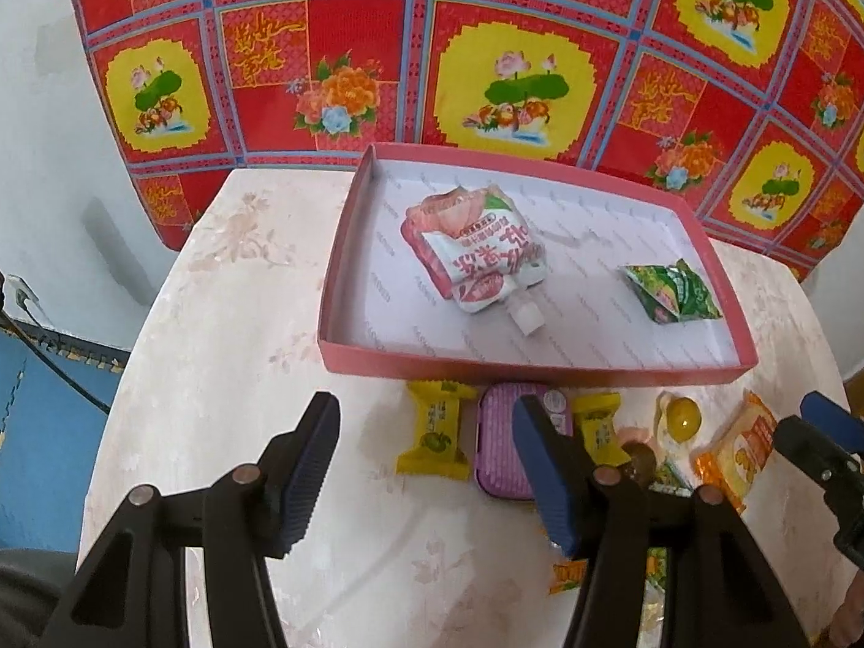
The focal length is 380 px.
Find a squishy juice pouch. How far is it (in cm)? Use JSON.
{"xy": [474, 243], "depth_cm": 21.1}
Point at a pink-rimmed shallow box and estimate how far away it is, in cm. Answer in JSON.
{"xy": [385, 324], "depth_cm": 20.8}
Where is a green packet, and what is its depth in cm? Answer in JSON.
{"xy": [671, 293], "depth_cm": 20.9}
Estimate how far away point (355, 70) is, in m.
0.222
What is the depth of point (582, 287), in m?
0.237
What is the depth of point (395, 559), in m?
0.137
